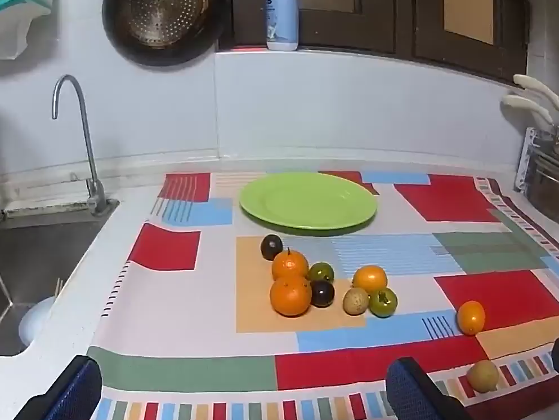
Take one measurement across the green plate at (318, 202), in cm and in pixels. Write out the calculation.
True size ≈ 21.6 cm
Edge pixels: (239, 197), (377, 204)
Size in the image = √((377 - 239)² + (204 - 197)²) = 138 px
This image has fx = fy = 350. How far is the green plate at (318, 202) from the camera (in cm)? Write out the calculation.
Depth = focal length × true size / size in the image = 350 × 21.6 / 138 = 54.8 cm
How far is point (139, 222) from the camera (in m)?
0.515
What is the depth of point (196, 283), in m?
0.383
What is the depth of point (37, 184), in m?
0.643
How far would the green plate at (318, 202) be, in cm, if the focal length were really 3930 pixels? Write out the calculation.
Depth = focal length × true size / size in the image = 3930 × 21.6 / 138 = 615.1 cm
